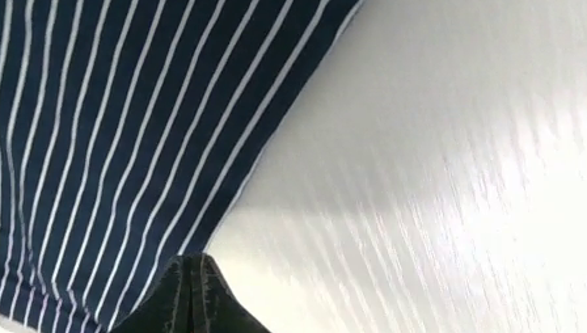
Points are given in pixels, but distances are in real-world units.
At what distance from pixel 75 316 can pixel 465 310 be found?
0.496ft

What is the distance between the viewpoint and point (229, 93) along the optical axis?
14.2 cm

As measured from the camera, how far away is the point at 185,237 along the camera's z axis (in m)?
0.178

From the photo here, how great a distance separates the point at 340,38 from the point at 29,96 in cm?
9.5

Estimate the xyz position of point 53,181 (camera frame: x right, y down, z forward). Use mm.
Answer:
(-82, 5, 179)

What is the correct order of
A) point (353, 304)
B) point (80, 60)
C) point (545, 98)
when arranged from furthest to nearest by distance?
point (353, 304), point (80, 60), point (545, 98)

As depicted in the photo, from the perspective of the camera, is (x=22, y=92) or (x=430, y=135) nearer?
(x=430, y=135)

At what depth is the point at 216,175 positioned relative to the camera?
0.523 ft

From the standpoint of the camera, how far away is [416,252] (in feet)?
0.524

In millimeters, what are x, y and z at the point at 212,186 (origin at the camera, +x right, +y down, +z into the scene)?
(-24, 6, 162)

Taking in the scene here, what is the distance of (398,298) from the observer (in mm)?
173

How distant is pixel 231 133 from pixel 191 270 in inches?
1.65

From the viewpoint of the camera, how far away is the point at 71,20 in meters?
0.141

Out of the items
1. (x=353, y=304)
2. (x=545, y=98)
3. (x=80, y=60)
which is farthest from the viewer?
(x=353, y=304)

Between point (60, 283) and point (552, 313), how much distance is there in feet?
0.557

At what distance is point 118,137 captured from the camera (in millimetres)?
161

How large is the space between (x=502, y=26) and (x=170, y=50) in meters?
0.074

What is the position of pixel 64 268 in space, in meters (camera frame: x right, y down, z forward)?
(-0.089, 0.039, 0.206)

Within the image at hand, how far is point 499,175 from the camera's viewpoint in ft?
0.456

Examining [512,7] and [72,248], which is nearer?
[512,7]

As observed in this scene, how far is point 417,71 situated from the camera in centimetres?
12.9

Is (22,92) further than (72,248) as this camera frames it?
No

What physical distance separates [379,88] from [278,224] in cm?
5.3
